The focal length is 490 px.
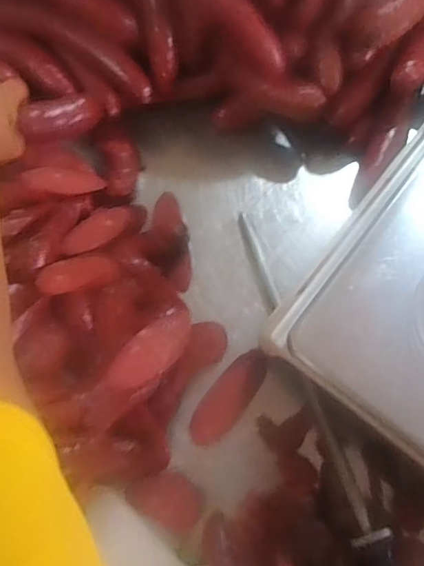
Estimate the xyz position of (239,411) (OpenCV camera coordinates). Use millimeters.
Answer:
(25, 114, 445)

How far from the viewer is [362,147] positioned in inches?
19.57

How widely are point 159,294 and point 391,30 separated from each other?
318mm

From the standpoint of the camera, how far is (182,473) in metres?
0.429

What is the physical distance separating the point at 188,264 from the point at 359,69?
0.260m

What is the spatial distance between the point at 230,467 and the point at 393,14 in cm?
42.5

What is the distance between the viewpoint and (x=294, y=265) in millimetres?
480

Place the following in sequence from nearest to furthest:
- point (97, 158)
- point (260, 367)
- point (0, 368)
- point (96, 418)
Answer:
point (0, 368) < point (96, 418) < point (260, 367) < point (97, 158)

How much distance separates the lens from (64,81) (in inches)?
20.15

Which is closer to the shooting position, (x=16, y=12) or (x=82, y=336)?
(x=82, y=336)

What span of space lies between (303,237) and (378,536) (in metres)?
0.264

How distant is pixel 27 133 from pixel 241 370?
0.295 metres

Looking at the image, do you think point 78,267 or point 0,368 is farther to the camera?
point 78,267

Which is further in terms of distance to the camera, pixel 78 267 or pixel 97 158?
pixel 97 158

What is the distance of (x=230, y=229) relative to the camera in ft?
1.637

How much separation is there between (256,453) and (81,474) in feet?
0.475

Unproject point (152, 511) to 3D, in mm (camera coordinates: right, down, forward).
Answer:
(-48, 185, 415)

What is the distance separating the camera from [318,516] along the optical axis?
40.0 centimetres

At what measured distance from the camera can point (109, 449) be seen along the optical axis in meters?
0.393

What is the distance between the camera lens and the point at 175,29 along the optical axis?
49.1 centimetres

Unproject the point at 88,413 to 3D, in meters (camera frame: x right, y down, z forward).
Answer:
(-0.095, 0.099, 0.388)

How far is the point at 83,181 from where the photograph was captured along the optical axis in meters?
0.497

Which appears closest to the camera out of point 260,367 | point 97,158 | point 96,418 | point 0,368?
point 0,368
